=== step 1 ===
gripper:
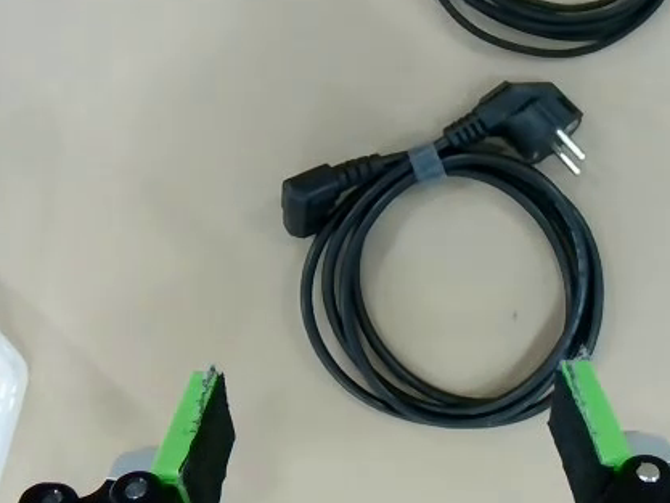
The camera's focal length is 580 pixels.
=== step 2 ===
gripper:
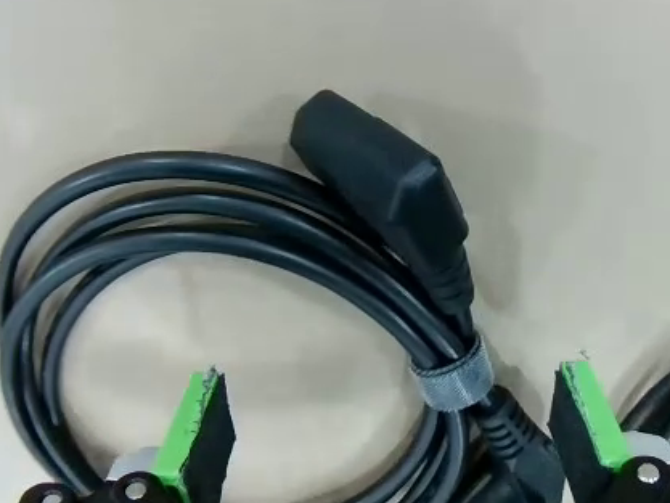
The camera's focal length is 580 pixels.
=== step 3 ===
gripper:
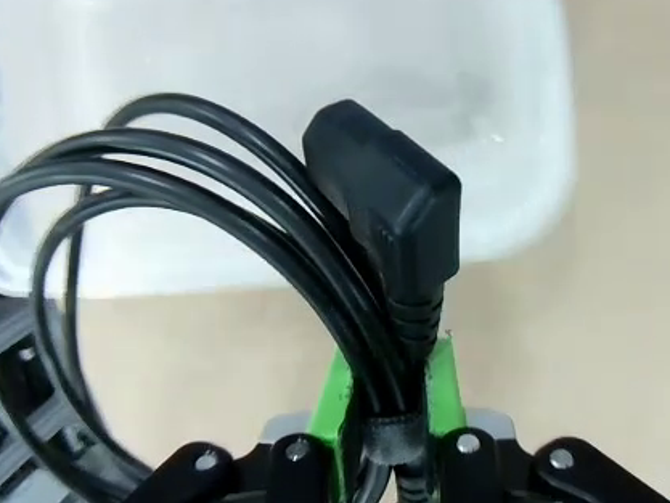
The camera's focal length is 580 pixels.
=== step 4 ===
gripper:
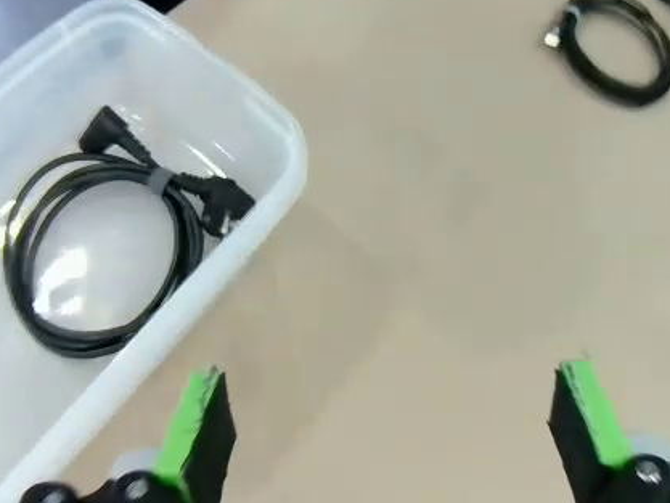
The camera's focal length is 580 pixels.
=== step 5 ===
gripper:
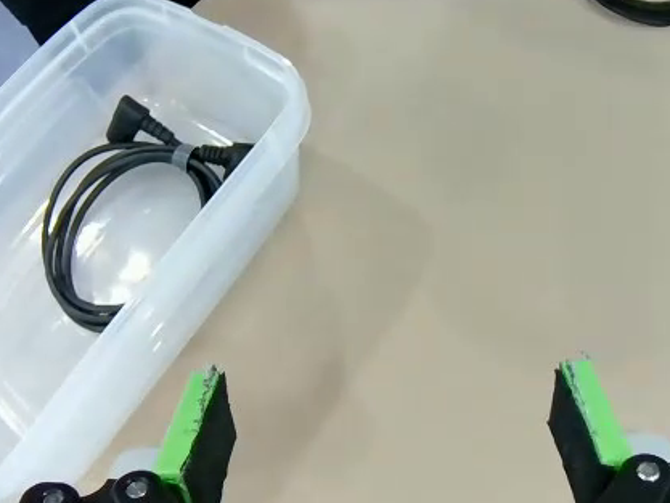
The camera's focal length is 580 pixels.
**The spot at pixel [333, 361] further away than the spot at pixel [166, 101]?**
No

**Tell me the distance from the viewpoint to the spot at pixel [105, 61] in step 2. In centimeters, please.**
The camera is 13.5 cm from the spot at pixel [105, 61] in step 2.

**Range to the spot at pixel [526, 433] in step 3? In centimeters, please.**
37.3 cm.

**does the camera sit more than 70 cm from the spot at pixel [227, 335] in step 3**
No

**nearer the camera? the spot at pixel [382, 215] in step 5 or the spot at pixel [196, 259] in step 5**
The spot at pixel [196, 259] in step 5 is closer to the camera.

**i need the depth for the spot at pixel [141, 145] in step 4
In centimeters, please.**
41.4 cm or so.

